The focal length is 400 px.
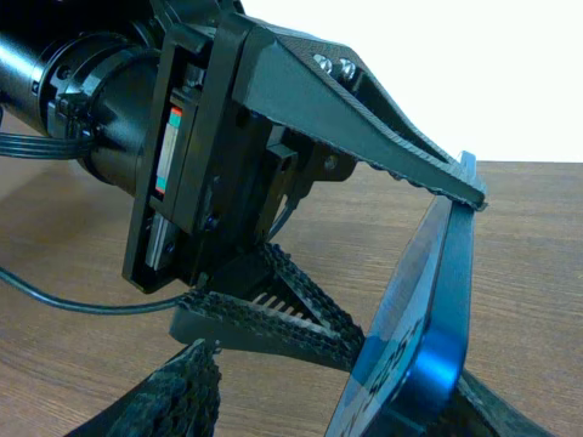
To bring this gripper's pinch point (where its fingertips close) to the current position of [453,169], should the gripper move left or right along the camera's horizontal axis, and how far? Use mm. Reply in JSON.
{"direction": "right", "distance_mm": 44}

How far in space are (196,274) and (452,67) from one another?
0.414m

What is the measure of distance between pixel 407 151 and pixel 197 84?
2.59 inches

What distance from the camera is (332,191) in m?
0.545

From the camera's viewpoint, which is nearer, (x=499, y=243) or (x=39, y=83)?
(x=39, y=83)

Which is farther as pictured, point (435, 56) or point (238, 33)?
point (435, 56)

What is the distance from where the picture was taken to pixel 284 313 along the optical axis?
0.542ft

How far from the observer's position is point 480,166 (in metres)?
0.508

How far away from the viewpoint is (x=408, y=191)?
505 mm

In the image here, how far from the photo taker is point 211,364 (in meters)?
0.095

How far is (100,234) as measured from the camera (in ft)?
1.937

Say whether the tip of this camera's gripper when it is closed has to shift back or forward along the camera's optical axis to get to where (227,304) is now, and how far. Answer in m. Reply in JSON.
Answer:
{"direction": "forward", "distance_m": 0.065}

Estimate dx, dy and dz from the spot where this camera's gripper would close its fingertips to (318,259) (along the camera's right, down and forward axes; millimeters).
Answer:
(26, 11, 351)

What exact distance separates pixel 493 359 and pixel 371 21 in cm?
38.2

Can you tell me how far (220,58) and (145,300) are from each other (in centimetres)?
40.0

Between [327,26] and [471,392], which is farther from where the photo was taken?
[327,26]

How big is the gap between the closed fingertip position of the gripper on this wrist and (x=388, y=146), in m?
0.061

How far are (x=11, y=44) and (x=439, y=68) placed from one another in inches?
16.70

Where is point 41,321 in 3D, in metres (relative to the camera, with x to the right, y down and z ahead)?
(-0.286, 0.118, 0.470)

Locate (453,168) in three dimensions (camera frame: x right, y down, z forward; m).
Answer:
(0.050, -0.016, 0.119)

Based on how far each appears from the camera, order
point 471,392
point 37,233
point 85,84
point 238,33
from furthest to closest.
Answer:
point 37,233
point 85,84
point 238,33
point 471,392

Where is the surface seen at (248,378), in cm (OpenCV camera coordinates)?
(-3.7, 13.9, 34.7)

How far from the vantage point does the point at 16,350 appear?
441 mm

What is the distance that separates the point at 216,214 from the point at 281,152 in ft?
0.126

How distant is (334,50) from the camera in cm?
13.4

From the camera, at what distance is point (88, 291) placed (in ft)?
1.615

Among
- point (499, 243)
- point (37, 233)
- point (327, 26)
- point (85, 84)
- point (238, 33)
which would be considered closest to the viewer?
point (238, 33)
